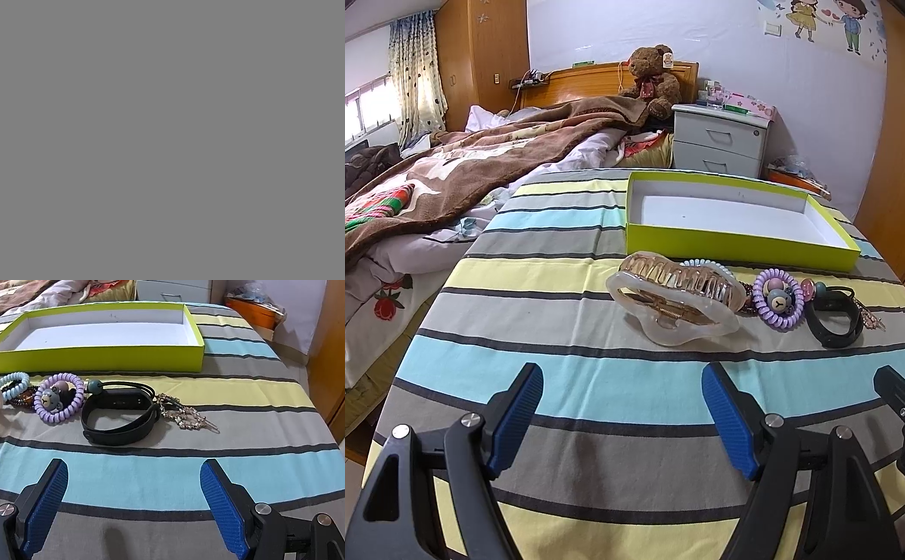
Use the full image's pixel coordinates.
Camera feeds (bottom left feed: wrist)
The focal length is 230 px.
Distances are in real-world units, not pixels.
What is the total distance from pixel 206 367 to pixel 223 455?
0.125m

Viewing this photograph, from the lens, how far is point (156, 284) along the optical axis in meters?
0.971

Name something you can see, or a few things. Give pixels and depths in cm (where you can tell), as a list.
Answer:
- rhinestone hairpin (186, 417): 20.5 cm
- striped table (133, 464): 16.7 cm
- black wristband (119, 420)
- light blue coil tie (14, 383)
- empty lime-green box (96, 359): 23.5 cm
- bear charm (49, 398): 18.0 cm

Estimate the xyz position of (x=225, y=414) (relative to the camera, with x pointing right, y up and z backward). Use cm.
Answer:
(5.0, 0.5, -21.2)

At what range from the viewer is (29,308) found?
0.566m

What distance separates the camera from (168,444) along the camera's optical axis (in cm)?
18.3

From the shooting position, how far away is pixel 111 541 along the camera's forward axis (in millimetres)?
124

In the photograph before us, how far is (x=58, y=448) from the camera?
168mm

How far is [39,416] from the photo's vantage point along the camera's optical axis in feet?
0.599

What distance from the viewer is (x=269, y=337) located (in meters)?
1.092

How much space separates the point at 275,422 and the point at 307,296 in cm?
133.5

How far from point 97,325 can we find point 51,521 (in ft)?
1.071

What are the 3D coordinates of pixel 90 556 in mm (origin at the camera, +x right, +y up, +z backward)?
(-45, -84, -115)

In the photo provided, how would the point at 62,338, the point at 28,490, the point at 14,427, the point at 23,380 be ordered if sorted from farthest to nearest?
1. the point at 62,338
2. the point at 23,380
3. the point at 14,427
4. the point at 28,490

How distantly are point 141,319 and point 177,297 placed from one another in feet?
2.512

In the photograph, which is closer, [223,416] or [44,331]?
[223,416]

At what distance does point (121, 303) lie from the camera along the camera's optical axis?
32.8 centimetres
